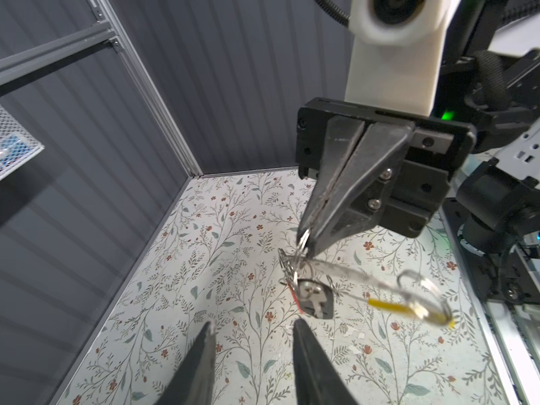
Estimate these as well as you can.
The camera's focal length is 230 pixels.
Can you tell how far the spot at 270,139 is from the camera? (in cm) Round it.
Measured from the camera, the spot at 270,139 is 73 centimeters away.
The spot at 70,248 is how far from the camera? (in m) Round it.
The camera sees the spot at 70,248 at a depth of 0.48 meters.
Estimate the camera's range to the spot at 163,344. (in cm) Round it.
The spot at 163,344 appears at a camera distance of 44 centimeters.
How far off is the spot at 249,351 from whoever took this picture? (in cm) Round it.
Looking through the camera, the spot at 249,351 is about 40 centimeters away.
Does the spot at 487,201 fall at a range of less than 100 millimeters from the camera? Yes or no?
no
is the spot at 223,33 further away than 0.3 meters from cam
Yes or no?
yes
